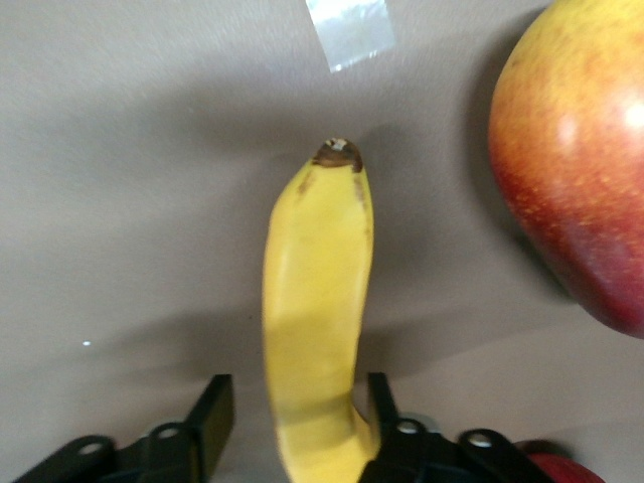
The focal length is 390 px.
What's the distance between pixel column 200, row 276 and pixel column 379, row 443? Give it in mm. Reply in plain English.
They're about 90 millimeters apart.
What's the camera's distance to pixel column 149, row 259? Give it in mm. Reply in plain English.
Roughly 150 millimeters.
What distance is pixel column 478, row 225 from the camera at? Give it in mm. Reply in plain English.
Approximately 157 millimeters.
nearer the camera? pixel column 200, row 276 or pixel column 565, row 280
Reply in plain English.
Pixel column 565, row 280 is nearer the lens.
